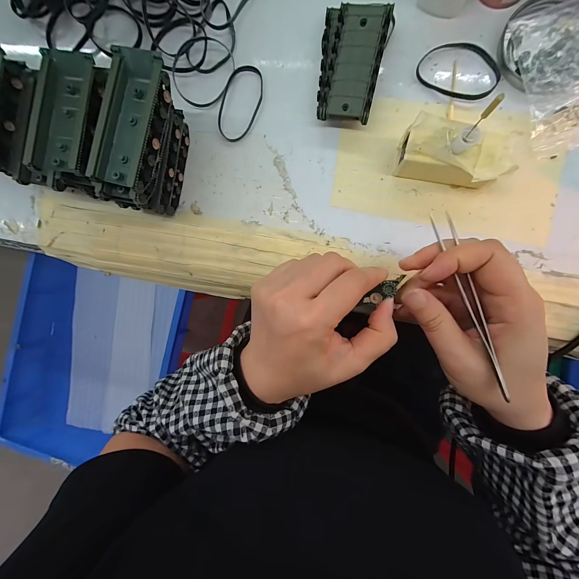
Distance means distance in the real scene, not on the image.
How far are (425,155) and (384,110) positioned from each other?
0.242 ft

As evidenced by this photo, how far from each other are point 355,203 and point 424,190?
0.208 feet

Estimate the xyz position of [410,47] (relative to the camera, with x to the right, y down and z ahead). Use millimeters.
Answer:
(112, -225, 235)

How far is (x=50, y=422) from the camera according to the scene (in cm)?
64.7

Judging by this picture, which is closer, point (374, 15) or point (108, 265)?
point (374, 15)

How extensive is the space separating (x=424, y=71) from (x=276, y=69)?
0.139m

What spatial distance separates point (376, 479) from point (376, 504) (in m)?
0.028

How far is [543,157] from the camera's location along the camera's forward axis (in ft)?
0.727

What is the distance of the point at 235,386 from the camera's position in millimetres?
187

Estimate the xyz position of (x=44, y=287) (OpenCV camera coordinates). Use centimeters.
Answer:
(-55.2, -0.4, 57.2)

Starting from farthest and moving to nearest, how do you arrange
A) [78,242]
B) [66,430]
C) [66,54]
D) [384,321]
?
[66,430] > [78,242] > [66,54] > [384,321]

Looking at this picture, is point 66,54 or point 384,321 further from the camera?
point 66,54

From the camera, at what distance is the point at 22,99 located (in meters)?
0.227

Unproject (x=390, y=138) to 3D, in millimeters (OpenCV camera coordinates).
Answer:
(95, -143, 239)

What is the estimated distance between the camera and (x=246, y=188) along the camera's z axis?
25.8 cm

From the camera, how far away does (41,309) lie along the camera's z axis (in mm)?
577

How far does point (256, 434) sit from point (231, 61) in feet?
1.120

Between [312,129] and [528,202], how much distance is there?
8.17 inches

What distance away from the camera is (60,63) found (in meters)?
0.211

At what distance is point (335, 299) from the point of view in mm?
148

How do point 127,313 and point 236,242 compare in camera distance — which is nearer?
point 236,242

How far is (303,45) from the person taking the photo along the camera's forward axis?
9.84 inches

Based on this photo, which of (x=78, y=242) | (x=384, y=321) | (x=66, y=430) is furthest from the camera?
(x=66, y=430)
